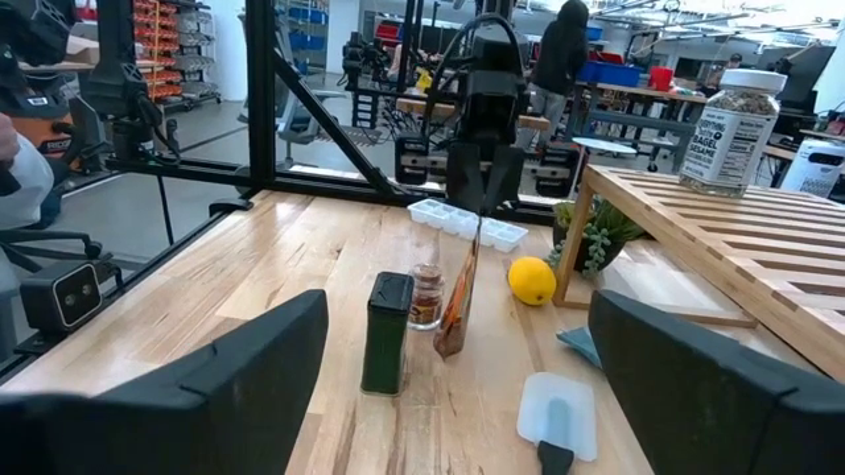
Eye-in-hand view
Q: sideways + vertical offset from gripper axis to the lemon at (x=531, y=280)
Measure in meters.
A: Right by 0.114 metres, down by 0.162 metres.
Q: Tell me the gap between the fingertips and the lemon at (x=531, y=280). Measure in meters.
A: 0.391 metres.
